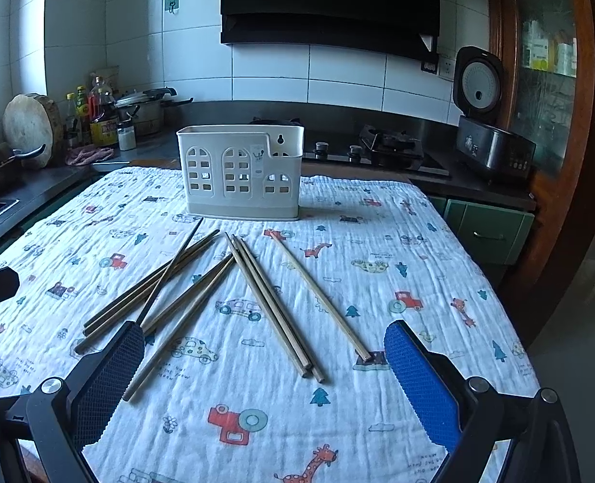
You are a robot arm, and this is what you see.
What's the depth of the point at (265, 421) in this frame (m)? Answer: It's roughly 0.20 m from the lens.
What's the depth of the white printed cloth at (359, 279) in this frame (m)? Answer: It's roughly 0.36 m from the lens.
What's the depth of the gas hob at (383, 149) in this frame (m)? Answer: It's roughly 0.97 m from the lens.
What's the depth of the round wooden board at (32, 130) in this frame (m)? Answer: It's roughly 0.66 m from the lens.
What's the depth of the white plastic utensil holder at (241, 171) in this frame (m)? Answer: It's roughly 0.43 m from the lens.
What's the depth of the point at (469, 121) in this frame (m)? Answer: It's roughly 0.90 m from the lens.
